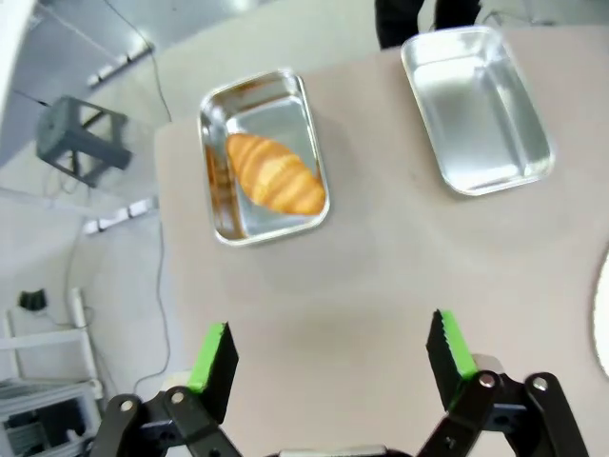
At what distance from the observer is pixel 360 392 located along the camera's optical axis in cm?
35.0

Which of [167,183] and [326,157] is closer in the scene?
[326,157]

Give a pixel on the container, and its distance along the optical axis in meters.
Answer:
[284,110], 0.397 meters

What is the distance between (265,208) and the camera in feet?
1.301

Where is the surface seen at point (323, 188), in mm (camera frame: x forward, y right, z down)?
(355, 19, -46)

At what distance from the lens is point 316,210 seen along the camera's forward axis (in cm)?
35.2

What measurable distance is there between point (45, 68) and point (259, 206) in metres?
2.846

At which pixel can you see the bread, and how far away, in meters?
[277,173], 0.349 meters

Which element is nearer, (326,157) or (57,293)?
(326,157)

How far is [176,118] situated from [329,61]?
2.519ft

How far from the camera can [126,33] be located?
1.708m

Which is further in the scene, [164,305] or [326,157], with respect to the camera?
[164,305]

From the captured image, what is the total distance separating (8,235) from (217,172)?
2.489 metres

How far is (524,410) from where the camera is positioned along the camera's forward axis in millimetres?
78

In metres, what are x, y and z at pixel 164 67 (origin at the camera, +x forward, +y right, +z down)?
(1.590, -0.750, -0.887)

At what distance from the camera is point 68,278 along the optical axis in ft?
5.190

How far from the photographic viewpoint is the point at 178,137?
0.439 meters

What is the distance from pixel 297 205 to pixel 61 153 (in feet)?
4.797

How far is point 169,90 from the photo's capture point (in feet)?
5.118
